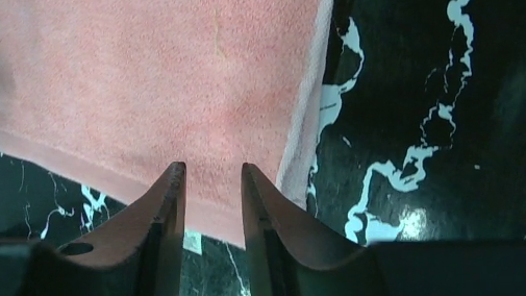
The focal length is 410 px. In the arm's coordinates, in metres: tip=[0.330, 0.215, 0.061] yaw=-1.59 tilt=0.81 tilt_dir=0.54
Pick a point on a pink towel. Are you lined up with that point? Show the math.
Pink towel: pixel (147, 5)
Spot straight below the gripper: (259, 145)
Gap right in the picture ≈ -0.057 m
Gap up in the picture ≈ 0.063 m
Picture right, in the arm's axes = (cos(yaw), sin(yaw)) = (cos(-1.59), sin(-1.59)) = (-0.019, -1.000)
Picture up, in the arm's axes = (-sin(yaw), cos(yaw)) = (1.000, -0.019)
Move = gap right × picture right + gap up × picture up = -0.057 × (-0.019, -1.000) + 0.063 × (1.000, -0.019) = (0.064, 0.056) m
Target = tip + move = (0.330, 0.215) + (0.064, 0.056) = (0.394, 0.271) m
Length of the move = √(0.064² + 0.056²) = 0.085 m
Lined up (within 0.02 m)? 0.085 ≥ 0.02, so no
